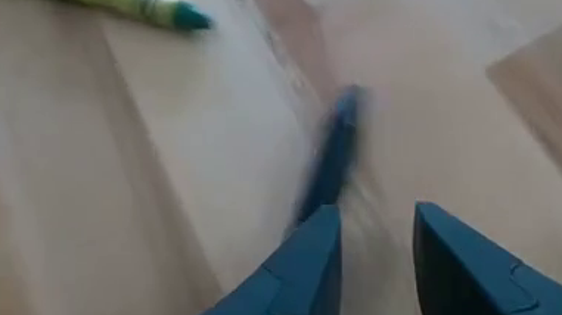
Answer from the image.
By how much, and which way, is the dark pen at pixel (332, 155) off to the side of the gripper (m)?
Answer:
left: 0.010 m
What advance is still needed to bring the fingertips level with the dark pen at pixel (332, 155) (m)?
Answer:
0.018 m
